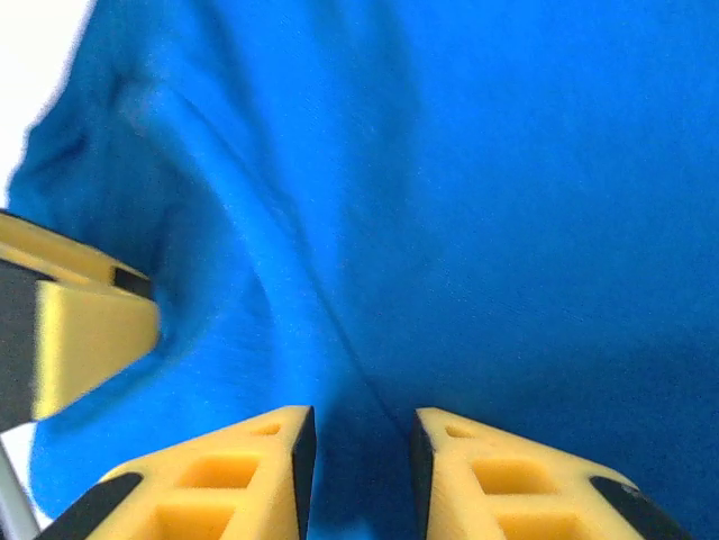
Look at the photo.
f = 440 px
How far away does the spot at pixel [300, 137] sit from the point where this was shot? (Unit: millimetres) About 125mm
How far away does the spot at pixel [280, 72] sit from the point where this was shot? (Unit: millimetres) About 129mm
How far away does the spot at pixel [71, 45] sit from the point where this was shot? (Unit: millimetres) About 225mm
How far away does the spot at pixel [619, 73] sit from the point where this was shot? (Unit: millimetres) About 90mm
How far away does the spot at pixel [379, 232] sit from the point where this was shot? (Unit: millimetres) About 114mm
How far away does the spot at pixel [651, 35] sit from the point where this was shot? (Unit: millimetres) About 86mm
